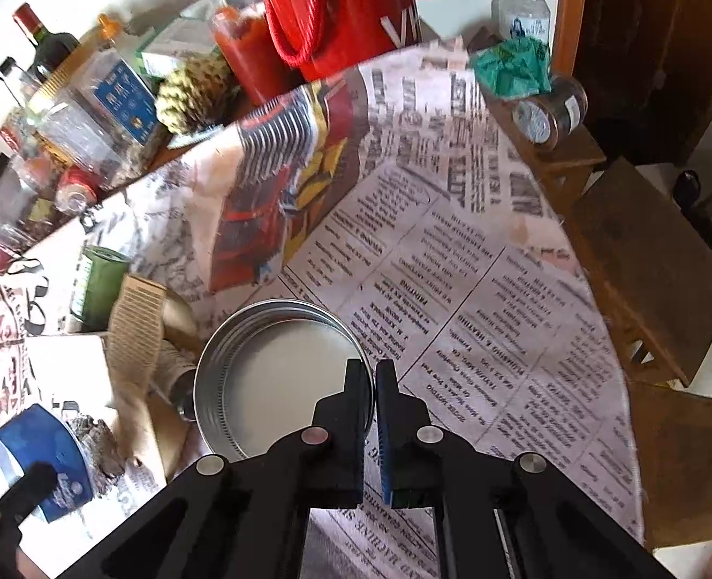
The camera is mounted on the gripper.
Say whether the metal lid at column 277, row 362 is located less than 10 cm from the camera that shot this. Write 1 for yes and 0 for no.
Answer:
0
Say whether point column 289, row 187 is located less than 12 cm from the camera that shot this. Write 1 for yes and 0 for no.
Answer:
0
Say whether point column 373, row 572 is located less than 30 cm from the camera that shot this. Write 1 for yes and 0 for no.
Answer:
1
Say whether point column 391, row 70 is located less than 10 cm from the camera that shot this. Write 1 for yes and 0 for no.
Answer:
0
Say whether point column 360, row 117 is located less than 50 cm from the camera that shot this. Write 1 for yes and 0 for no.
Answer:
1
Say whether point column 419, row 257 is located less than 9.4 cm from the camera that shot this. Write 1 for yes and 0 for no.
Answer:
0
